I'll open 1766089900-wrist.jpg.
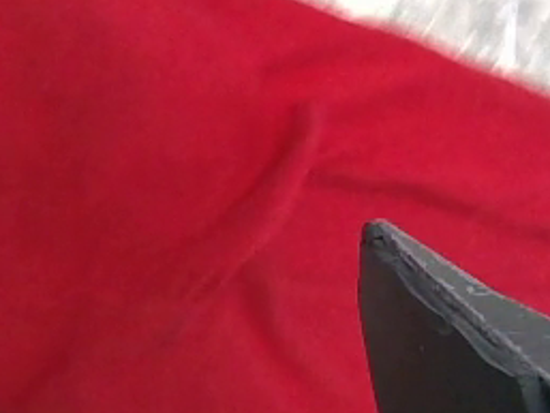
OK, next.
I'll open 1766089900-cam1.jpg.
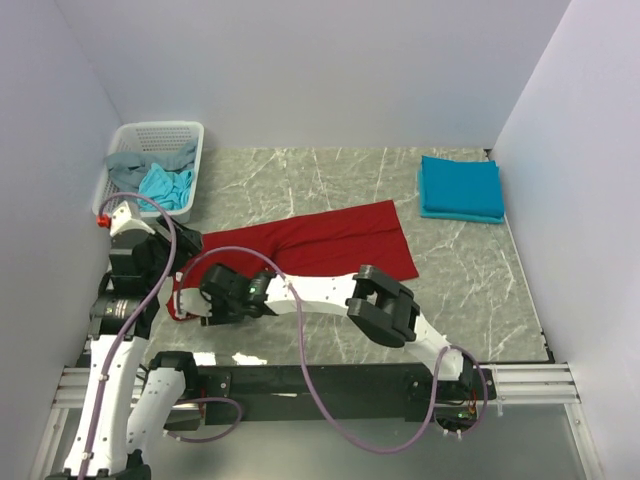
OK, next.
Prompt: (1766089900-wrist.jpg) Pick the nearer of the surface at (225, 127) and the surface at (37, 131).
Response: the surface at (37, 131)

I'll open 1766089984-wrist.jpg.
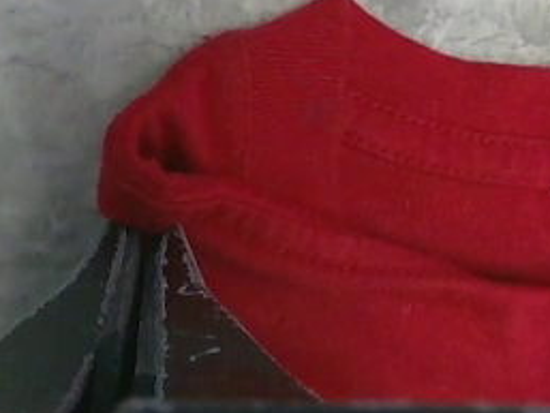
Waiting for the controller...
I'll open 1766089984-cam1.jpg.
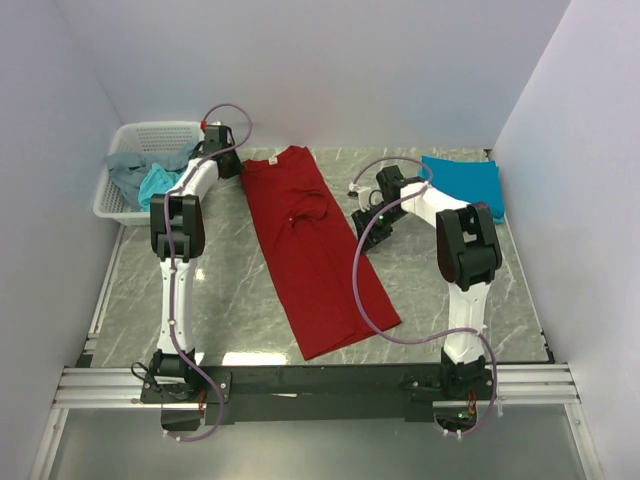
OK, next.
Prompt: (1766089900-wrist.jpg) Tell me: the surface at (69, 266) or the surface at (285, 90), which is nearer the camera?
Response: the surface at (69, 266)

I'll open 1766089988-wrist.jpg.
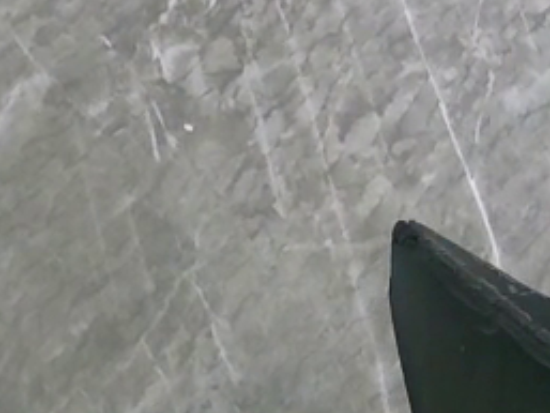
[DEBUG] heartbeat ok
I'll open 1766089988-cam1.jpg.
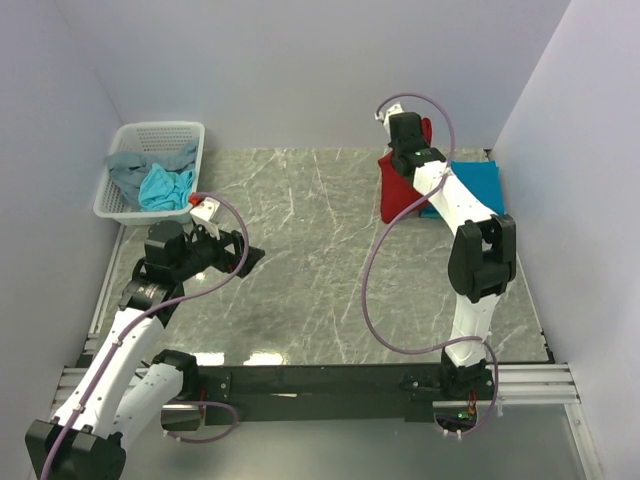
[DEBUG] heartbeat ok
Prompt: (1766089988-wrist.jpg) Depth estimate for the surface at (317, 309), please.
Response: approx. 38.6 cm

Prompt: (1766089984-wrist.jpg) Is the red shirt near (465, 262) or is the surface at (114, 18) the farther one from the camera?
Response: the red shirt near (465, 262)

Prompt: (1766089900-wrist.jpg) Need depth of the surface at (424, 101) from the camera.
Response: approx. 49.9 cm

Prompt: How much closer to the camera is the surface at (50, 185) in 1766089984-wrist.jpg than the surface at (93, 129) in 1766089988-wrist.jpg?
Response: 22.3 cm

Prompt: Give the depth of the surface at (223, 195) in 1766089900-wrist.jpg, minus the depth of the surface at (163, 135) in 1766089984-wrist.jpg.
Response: 25.5 cm

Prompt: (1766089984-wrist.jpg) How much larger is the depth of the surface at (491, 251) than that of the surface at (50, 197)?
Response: approx. 3.9 cm

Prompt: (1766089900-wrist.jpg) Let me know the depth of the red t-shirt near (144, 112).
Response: approx. 38.1 cm

